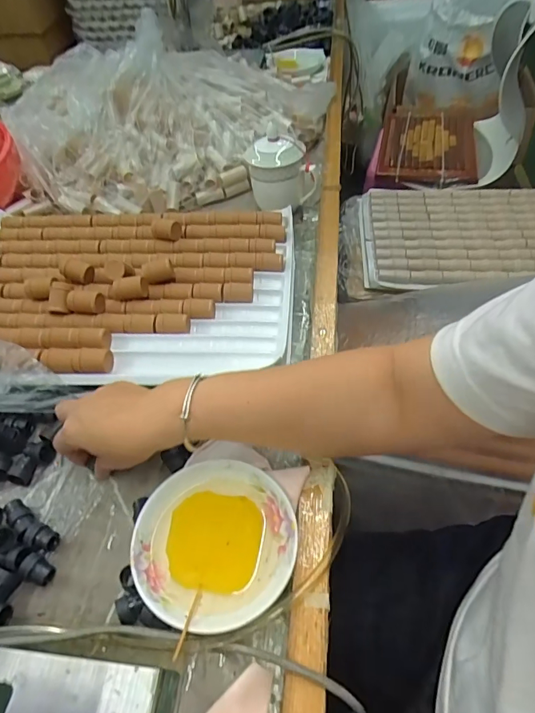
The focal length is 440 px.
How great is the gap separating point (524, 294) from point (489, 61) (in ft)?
5.243

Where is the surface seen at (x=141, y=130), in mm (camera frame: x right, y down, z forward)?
(-208, -374, 732)

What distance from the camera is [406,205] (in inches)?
38.21

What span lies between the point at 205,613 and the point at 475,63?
1.712 m

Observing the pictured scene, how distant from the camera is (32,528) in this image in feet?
1.271

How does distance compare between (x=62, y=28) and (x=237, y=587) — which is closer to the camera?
(x=237, y=587)

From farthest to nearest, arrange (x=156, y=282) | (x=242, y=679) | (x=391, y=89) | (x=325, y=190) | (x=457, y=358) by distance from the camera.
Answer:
(x=391, y=89), (x=325, y=190), (x=156, y=282), (x=242, y=679), (x=457, y=358)

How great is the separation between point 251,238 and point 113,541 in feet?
1.292

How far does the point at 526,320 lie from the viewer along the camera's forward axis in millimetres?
247

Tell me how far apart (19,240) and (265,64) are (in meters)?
0.756

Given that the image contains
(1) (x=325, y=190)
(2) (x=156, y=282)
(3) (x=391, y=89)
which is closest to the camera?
(2) (x=156, y=282)

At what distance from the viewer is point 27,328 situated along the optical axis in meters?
0.482

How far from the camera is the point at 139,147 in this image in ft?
2.355

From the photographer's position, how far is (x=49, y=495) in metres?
0.424

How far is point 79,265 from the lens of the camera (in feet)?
1.761

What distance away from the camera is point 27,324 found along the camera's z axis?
1.626ft

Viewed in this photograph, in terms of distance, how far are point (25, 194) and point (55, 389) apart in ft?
1.485

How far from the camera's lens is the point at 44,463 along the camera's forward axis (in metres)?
0.441

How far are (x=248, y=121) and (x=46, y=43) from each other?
78.4 cm

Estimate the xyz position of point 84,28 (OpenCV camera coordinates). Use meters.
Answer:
(-0.478, -0.856, 1.152)

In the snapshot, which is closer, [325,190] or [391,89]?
[325,190]

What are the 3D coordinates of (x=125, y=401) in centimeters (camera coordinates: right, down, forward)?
(-11.9, 3.8, 36.9)
